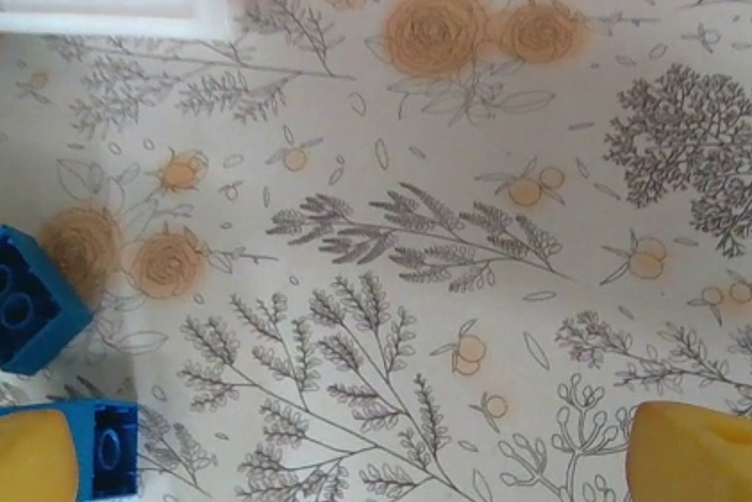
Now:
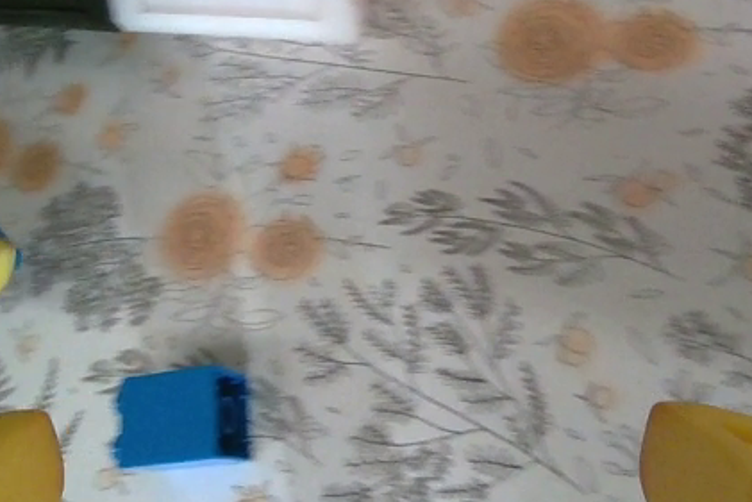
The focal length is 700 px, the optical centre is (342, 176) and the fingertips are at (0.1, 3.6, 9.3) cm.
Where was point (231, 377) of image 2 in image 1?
[114, 406]
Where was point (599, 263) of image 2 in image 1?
[491, 266]
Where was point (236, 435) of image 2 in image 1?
[120, 469]
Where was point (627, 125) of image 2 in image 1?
[516, 121]
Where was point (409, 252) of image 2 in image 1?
[298, 263]
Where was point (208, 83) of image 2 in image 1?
[80, 86]
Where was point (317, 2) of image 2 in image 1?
out of view
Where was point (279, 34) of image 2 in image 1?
[154, 32]
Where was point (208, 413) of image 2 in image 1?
[87, 448]
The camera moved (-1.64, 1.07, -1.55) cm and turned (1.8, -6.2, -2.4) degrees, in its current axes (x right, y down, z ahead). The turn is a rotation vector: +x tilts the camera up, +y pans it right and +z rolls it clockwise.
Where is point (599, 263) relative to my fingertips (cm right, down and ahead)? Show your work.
Same point in image 1: (491, 266)
Lens distortion: small
With the camera's turn undone = (491, 266) rotated by (-1.8, 6.2, 2.4) degrees = (569, 299)
Parallax in y = 299 - 263 = 36 px
Pixels from centre = 299 - 176 = 123 px
Depth = (focal length * move down - pixels from centre * move ahead) / parallax = (700 * 1.07 - 123 * (-1.55)) / 36 = (749 - (-190.65)) / 36 = 939.65 / 36 = 26.1 cm
Right of the camera = (x - centre x) * depth / focal length = (599 - 342) * 26.1 / 700 = 9.6 cm
Down from the camera = (y - centre y) * depth / focal length = (263 - 176) * 26.1 / 700 = 3.2 cm
From the fingertips = (right, down, depth) - fingertips = (9.6, 3.2, 26.1) - (0.1, 3.6, 9.3) = (9.5, -0.4, 16.8) cm
If I closed now, would that point be between the fingertips? no
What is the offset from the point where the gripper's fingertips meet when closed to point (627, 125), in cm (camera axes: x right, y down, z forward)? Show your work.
Same point in image 1: (516, 121)
Lens distortion: small
With the camera's turn undone = (516, 121) rotated by (-1.8, 6.2, 2.4) degrees = (600, 151)
Parallax in x = 600 - 627 = -27 px
Pixels from centre = 600 - 342 = 258 px
Depth = (focal length * move right - pixels from centre * move ahead) / parallax = (700 * (-1.64) - 258 * (-1.55)) / (-27) = (-1148 - (-399.9)) / (-27) = -748.1 / (-27) = 27.7 cm
Right of the camera = (x - centre x) * depth / focal length = (627 - 342) * 27.7 / 700 = 11.3 cm
Down from the camera = (y - centre y) * depth / focal length = (125 - 176) * 27.7 / 700 = -2.0 cm
From the fingertips = (right, down, depth) - fingertips = (11.3, -2.0, 27.7) - (0.1, 3.6, 9.3) = (11.2, -5.6, 18.4) cm
If I closed now, would that point be between the fingertips? no
